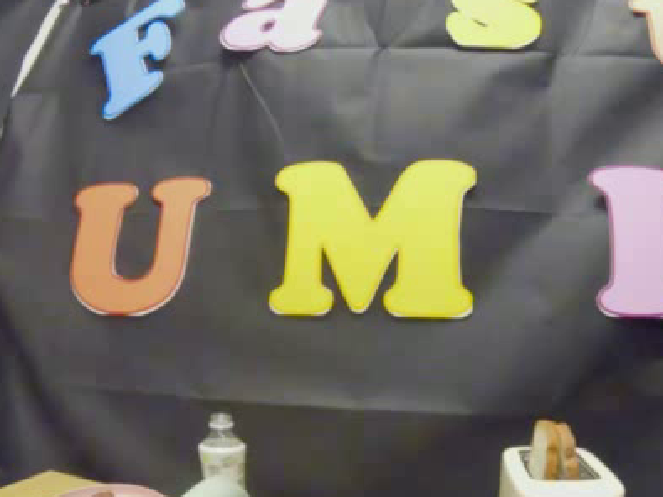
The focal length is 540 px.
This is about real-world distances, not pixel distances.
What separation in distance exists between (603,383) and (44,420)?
1.092 m

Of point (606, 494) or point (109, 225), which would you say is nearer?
point (606, 494)

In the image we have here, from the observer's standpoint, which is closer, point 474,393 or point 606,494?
point 606,494

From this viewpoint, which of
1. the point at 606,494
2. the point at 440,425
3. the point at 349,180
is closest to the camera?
the point at 606,494

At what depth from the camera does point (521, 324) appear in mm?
836

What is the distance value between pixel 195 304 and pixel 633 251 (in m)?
0.774

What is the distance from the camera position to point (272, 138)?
1014 millimetres

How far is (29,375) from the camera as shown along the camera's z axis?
99.1cm

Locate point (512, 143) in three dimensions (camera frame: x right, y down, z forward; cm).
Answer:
(31.4, -22.9, 93.1)

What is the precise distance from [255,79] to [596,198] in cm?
71.2

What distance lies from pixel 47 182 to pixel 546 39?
109.8 cm

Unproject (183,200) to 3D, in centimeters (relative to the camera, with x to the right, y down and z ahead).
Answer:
(-28.5, -11.3, 101.2)

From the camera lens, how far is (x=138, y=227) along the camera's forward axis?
3.352 ft

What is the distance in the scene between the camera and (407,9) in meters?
1.047

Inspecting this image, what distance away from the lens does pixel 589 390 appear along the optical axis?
78.6 cm

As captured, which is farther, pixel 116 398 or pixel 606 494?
pixel 116 398

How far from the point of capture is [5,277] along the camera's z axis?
3.438 ft

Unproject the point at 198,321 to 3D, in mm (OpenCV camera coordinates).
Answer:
(-240, 138, 944)

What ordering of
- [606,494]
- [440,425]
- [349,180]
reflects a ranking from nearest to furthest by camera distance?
1. [606,494]
2. [440,425]
3. [349,180]

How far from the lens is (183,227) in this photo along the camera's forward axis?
99.7cm

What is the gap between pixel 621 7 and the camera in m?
0.971

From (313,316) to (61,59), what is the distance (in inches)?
41.68

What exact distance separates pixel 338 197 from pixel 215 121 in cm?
32.8
